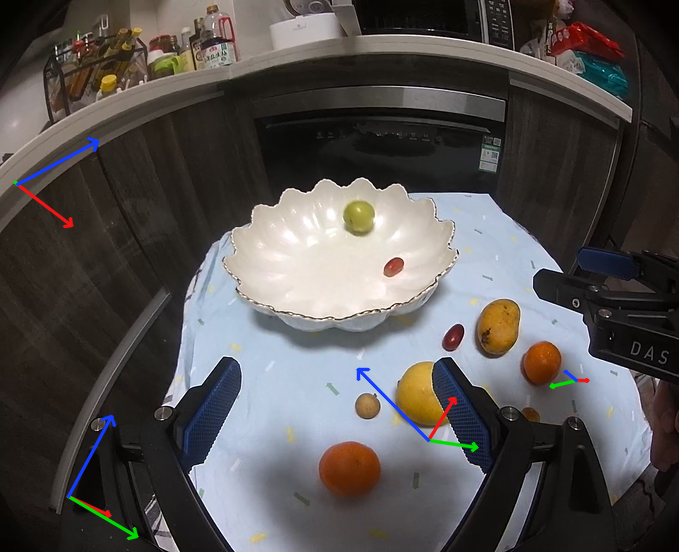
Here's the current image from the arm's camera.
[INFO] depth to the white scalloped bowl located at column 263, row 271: 33.3 cm
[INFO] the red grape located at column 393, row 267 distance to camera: 32.1 cm
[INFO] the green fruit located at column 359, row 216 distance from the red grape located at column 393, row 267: 9.9 cm
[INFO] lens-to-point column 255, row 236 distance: 34.7 cm
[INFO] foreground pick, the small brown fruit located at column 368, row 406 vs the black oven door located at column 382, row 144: The small brown fruit
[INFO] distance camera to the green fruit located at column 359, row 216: 36.8 cm
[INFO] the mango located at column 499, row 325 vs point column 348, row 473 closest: Point column 348, row 473
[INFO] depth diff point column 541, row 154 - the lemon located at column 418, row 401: 20.0 cm
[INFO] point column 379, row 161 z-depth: 54.4 cm
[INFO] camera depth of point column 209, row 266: 36.9 cm
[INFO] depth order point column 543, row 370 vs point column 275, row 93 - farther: Point column 275, row 93
